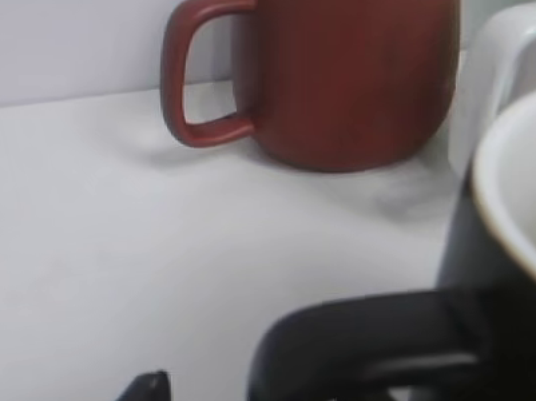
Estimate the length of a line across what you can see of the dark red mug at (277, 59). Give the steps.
True size ≈ 10.9 cm
Endpoints: (162, 59), (456, 59)
Size in pixels = 456 - 162 = 294 px
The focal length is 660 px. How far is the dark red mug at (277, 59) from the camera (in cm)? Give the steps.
Distance = focal length · true size / size in pixels = 660 · 10.9 / 294 = 24.5 cm
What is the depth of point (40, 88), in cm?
33.4
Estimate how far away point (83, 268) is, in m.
0.22
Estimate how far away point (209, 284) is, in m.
0.20
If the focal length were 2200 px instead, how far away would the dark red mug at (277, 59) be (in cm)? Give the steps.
Distance = focal length · true size / size in pixels = 2200 · 10.9 / 294 = 81.6 cm
